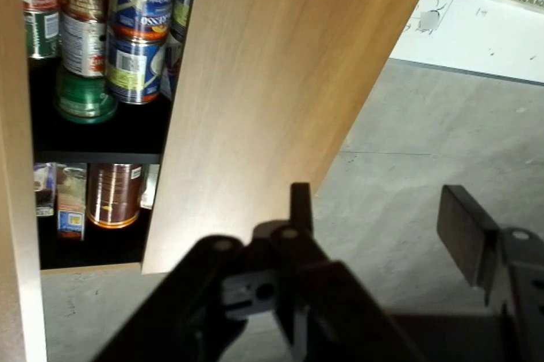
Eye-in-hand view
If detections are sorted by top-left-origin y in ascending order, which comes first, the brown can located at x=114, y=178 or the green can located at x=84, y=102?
The green can.
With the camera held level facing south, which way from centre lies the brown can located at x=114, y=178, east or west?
East.
